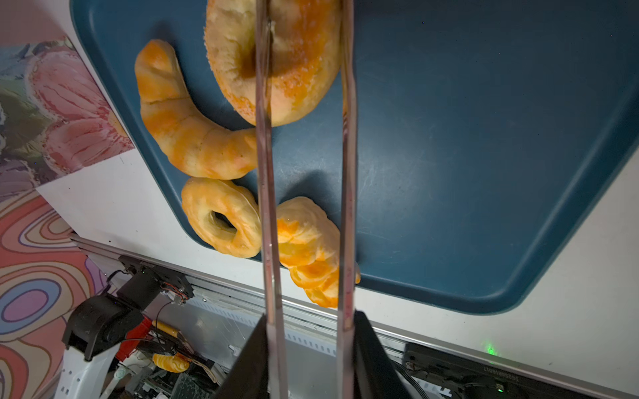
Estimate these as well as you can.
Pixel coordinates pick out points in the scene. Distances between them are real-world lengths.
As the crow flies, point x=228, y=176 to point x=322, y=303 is 0.150 metres.
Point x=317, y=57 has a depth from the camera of 0.100 metres.
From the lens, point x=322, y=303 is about 0.231 metres away.
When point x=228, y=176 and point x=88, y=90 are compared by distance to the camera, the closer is point x=228, y=176.
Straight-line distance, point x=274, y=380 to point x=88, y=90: 0.324 metres.
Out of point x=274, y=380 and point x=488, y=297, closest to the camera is point x=274, y=380.
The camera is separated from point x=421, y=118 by 0.147 metres.
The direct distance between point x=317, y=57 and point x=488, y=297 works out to 0.245 metres.
